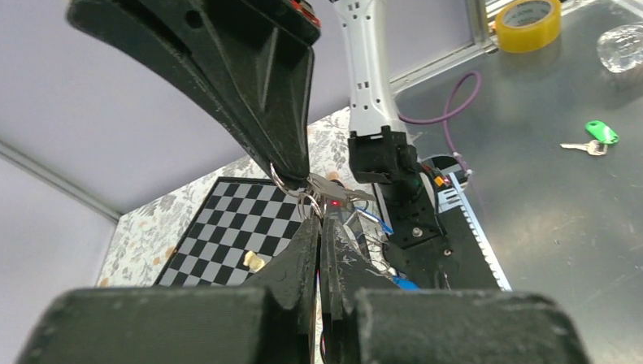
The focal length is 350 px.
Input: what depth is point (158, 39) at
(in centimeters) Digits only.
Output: 15.2
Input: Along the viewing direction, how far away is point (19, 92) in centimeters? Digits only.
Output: 71.7
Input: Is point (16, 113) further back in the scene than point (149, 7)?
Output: yep
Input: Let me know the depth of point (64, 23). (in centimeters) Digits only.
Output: 63.6
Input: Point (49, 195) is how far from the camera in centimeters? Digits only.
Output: 85.7
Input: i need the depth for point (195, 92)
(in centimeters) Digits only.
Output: 15.8
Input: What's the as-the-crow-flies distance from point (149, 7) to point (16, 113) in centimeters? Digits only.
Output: 83.8
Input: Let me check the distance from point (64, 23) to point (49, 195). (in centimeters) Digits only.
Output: 43.6
